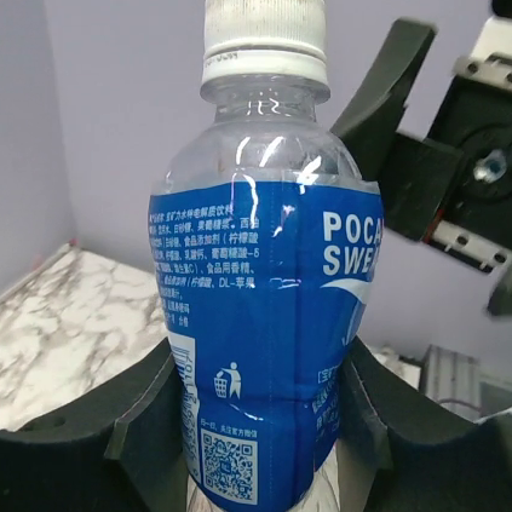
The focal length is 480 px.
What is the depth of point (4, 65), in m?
0.688
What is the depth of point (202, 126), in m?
0.767
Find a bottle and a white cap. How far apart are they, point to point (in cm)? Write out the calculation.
Bottle: at (266, 218), depth ≈ 9.6 cm
White cap: at (264, 24), depth ≈ 10.8 cm
Difference across the image ≈ 4.6 cm
Depth difference = 10.8 - 9.6 = 1.2 cm
Distance = sqrt(difference across the image^2 + depth difference^2) = sqrt(4.6^2 + 1.2^2) = 4.8 cm
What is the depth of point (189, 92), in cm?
74.1
